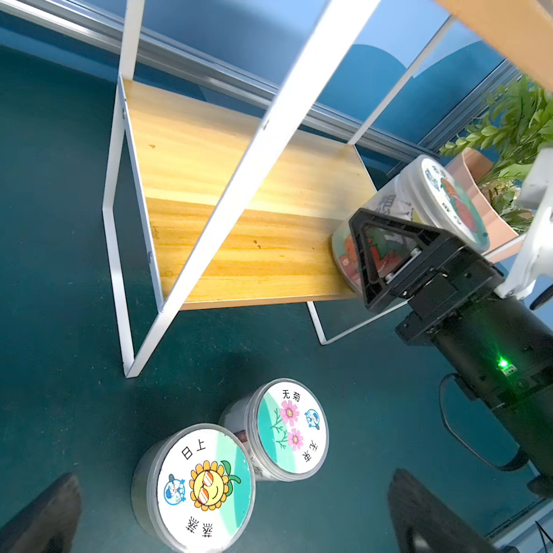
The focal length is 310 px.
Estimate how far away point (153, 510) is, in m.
0.206
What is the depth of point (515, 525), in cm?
46.4
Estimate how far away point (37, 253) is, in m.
0.317
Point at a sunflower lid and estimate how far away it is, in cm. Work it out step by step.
Location: (205, 480)
Edges: (156, 489), (252, 489)
Size in the image = 252 - 156 = 96 px
Real size ~ 7.3 cm
Depth = focal length * real size / size in the image = 310 * 7.3 / 96 = 23.6 cm
